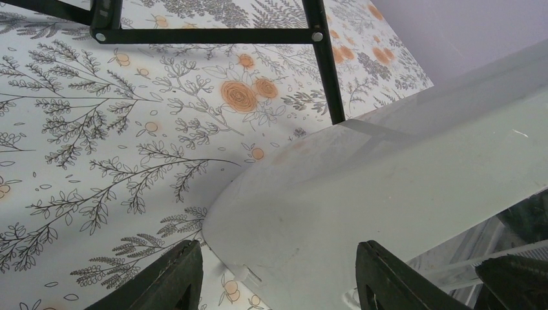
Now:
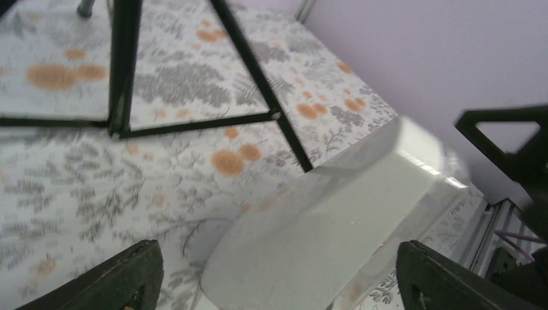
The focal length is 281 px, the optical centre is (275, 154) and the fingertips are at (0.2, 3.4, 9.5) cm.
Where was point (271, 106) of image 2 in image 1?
[312, 23]
